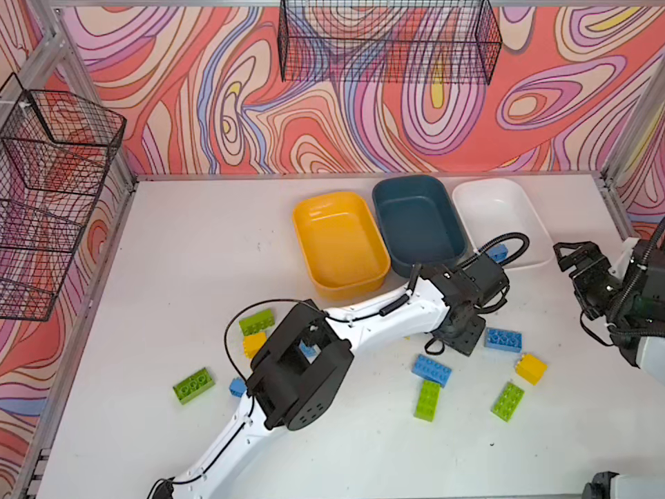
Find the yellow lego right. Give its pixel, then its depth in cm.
(529, 368), 90.9 cm
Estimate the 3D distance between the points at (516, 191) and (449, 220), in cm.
18.2
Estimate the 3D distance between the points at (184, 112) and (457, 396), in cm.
83.3
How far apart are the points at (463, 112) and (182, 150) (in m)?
0.675
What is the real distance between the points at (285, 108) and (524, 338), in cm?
70.3
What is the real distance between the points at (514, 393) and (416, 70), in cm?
67.7
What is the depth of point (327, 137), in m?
1.212
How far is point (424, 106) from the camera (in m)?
1.154
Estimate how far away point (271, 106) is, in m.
1.146
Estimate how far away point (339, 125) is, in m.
1.188
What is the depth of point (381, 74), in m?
1.096
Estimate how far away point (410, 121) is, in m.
1.179
